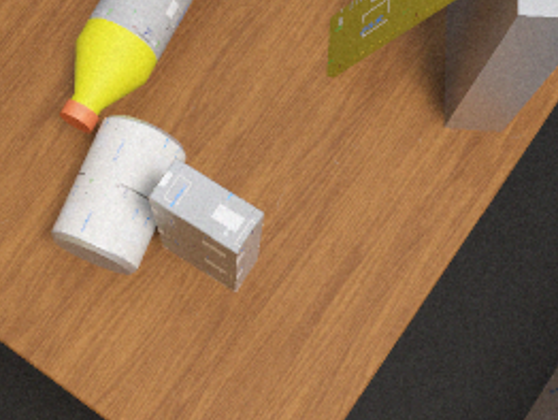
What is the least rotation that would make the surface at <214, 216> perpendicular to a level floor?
Approx. 90 degrees.
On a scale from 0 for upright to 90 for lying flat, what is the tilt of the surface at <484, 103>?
Approx. 0 degrees.
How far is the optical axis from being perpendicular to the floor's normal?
Approx. 74 degrees.
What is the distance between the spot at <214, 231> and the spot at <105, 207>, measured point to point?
Approx. 11.6 centimetres.
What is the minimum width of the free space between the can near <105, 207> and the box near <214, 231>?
Approx. 0.7 centimetres.
